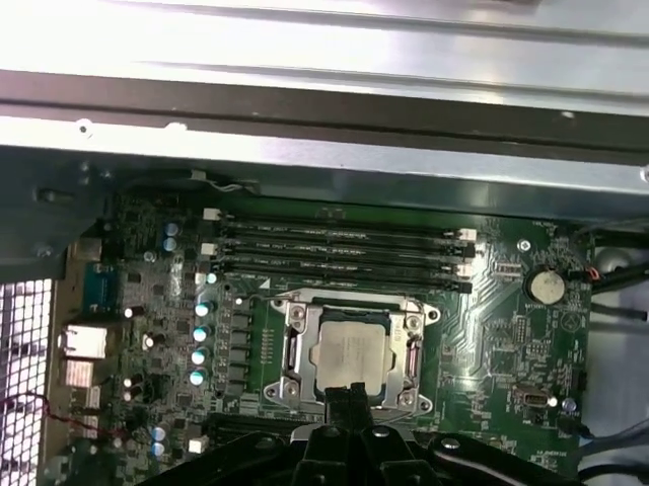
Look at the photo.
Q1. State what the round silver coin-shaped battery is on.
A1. The battery is on the green circuit board.

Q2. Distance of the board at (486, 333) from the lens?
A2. ~24.4 centimeters

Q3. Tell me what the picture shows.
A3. A black gripper is positioned over a green computer motherboard with a processor, memory slots and various small components inside a metal chassis.

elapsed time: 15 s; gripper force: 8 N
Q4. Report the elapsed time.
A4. 15 s

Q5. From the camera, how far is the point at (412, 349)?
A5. ~23.8 centimeters

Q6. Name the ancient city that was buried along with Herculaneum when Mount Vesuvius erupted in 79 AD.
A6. Pompeii

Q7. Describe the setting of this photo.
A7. It is the inside of a metal computer case with a green circuit board mounted in it.

